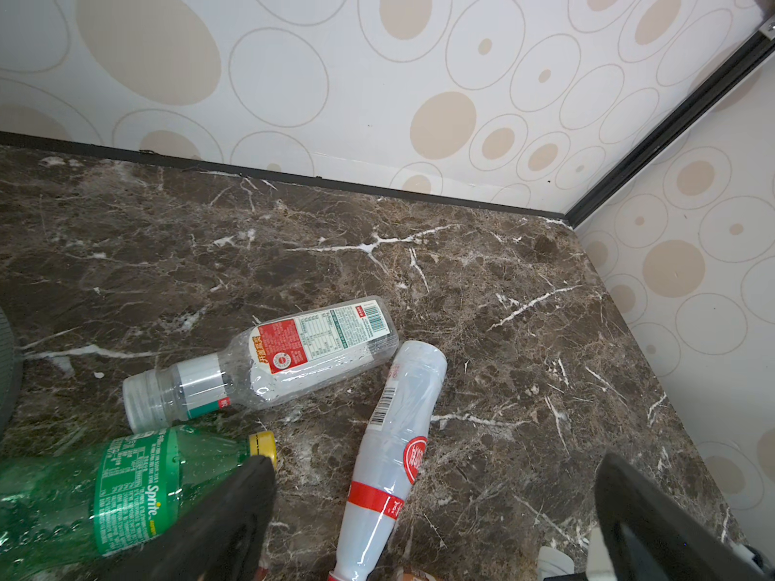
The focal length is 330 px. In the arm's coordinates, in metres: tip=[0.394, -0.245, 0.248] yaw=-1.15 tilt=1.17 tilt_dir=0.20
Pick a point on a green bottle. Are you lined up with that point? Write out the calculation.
Green bottle: at (72, 493)
Where the gripper would land, going straight down: (299, 525)
Error right in the picture ≈ -0.131 m
Error up in the picture ≈ 0.008 m
Picture right, in the arm's axes = (cos(yaw), sin(yaw)) = (cos(-1.15), sin(-1.15)) = (0.408, -0.913)
Picture up, in the arm's axes = (-sin(yaw), cos(yaw)) = (0.913, 0.408)
Move = error right × picture right + error up × picture up = -0.131 × (0.408, -0.913) + 0.008 × (0.913, 0.408) = (-0.046, 0.123) m
Goal = tip + move = (0.394, -0.245) + (-0.046, 0.123) = (0.348, -0.122) m
Length of the move = √((-0.046)² + 0.123²) = 0.131 m
Lined up (within 0.02 m)? 0.131 ≥ 0.02, so no
